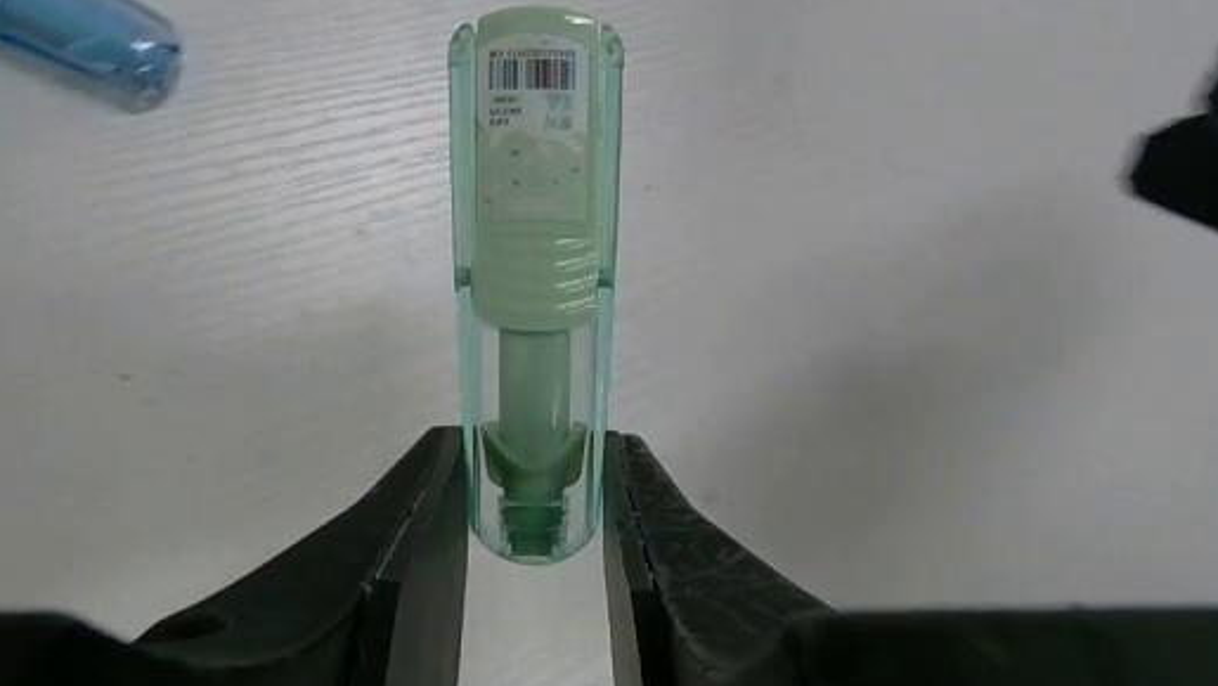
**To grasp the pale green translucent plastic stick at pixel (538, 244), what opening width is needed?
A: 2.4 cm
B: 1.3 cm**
A: 2.4 cm

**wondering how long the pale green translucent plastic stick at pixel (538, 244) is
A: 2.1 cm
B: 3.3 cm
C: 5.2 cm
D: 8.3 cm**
D: 8.3 cm

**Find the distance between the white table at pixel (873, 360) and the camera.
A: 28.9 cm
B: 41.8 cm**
A: 28.9 cm

